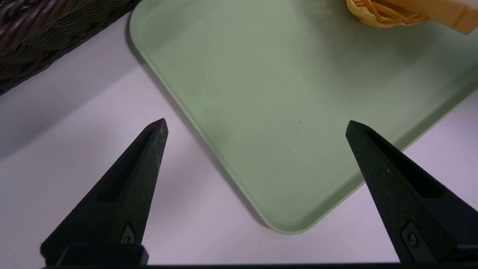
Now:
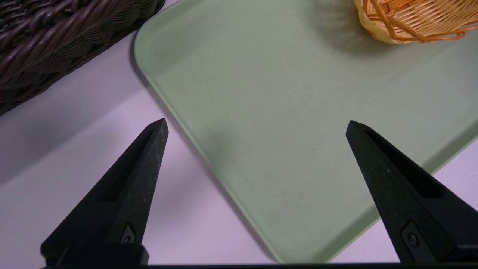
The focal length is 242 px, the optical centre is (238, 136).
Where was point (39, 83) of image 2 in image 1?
[41, 60]
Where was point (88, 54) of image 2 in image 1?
[86, 33]
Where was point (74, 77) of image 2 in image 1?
[74, 56]
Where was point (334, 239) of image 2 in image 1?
[319, 205]
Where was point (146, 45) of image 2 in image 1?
[141, 25]
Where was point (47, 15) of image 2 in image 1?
out of view
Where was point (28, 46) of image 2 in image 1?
[33, 14]
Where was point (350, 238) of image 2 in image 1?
[334, 204]
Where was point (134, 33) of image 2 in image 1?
[129, 13]
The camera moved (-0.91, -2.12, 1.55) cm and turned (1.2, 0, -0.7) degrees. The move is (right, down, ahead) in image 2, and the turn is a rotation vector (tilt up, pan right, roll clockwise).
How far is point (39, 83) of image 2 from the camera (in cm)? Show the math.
Same point in image 1: (41, 60)
Lens distortion: small
With the camera's turn undone = (41, 60) rotated by (-1.2, 0, 0.7) degrees = (43, 63)
Shift in y = 63 - 83 = -20 px
Pixels from centre = 63 - 136 = -73 px
Depth = (focal length * move down - pixels from centre * move ahead) / shift = (242 * (-2.12) - (-73) * 1.55) / (-20) = (-513.04 - (-113.15)) / (-20) = -399.89 / (-20) = 20.0 cm
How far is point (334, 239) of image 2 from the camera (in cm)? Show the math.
Same point in image 1: (319, 205)
Lens distortion: small
With the camera's turn undone = (319, 205) rotated by (-1.2, 0, 0.7) degrees = (319, 212)
Shift in y = 212 - 239 = -27 px
Pixels from centre = 212 - 136 = 76 px
Depth = (focal length * move down - pixels from centre * move ahead) / shift = (242 * (-2.12) - 76 * 1.55) / (-27) = (-513.04 - 117.8) / (-27) = -630.84 / (-27) = 23.4 cm
